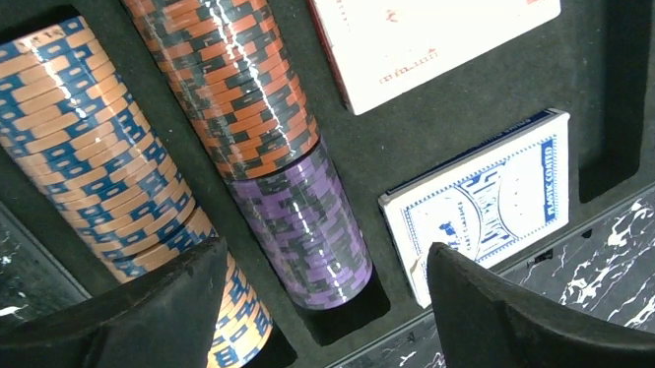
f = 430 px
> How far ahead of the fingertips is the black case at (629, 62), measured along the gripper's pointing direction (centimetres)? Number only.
9.9
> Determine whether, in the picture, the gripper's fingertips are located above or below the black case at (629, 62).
below
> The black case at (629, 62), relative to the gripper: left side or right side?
right
